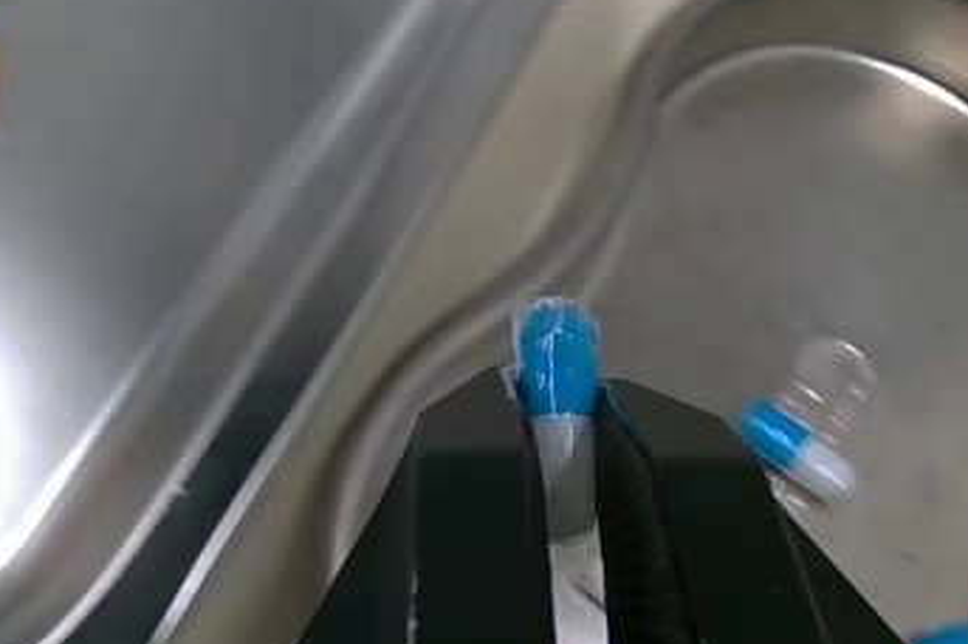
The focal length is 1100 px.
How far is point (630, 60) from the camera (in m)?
0.226
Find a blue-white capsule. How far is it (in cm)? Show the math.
Position in the image: (774, 433)
Edges: (744, 413), (850, 492)
Size in the image = √((850 − 744)² + (492 − 413)²) = 132 px
Real size ≈ 2.3 cm
Distance from the camera = focal length × real size ÷ size in the image = 1100 × 2.3 ÷ 132 = 19.2 cm
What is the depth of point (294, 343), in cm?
15.7
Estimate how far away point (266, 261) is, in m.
0.190
